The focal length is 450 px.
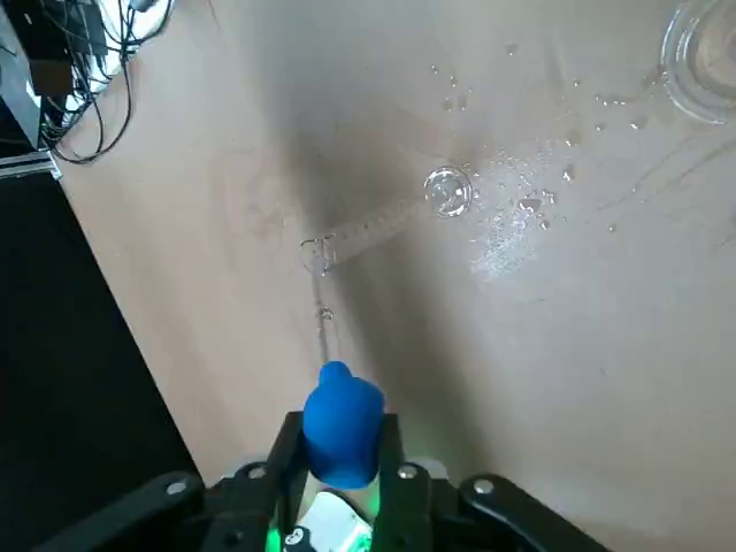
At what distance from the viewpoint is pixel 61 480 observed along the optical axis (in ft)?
3.68

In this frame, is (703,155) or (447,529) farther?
(703,155)

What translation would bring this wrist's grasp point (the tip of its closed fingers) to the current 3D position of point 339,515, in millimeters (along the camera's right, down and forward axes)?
(-51, 419, 726)

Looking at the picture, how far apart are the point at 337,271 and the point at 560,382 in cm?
34.8

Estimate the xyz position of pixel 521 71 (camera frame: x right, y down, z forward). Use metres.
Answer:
(0.150, -0.203, 0.436)

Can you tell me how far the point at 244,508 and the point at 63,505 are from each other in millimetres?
1372

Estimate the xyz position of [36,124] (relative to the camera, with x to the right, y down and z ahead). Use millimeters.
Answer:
(-793, -365, 1051)

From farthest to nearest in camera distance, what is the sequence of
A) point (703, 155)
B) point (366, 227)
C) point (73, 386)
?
1. point (73, 386)
2. point (366, 227)
3. point (703, 155)

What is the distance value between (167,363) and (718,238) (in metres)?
1.23

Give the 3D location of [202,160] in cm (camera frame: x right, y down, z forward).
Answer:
(-29.7, -21.0, 79.1)

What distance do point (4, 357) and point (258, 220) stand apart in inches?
32.24

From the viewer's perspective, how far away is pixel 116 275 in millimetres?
1206

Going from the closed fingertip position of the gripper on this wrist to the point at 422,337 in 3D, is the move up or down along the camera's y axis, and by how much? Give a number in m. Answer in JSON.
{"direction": "down", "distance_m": 0.030}

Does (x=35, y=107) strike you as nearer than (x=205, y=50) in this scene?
No

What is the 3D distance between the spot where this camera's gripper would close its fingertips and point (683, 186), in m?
0.40

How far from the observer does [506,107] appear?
17.96 inches

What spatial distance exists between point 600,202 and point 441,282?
0.21m

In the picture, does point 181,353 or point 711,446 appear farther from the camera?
point 181,353

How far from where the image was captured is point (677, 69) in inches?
14.37

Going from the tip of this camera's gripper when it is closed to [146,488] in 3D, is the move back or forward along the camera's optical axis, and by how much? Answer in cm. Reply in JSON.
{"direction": "back", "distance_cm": 5.4}

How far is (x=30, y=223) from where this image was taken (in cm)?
114.6

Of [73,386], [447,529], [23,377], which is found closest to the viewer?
[447,529]

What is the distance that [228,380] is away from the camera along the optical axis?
3.406 feet

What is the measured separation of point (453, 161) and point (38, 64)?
2.733 ft

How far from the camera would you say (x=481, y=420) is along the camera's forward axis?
62.7 centimetres

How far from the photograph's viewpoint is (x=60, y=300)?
3.856ft

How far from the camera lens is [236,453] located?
1.16 m
